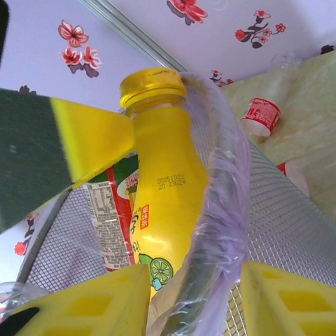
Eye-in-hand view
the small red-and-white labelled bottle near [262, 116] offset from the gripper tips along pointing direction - 16.2 inches
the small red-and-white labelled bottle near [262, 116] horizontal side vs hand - right
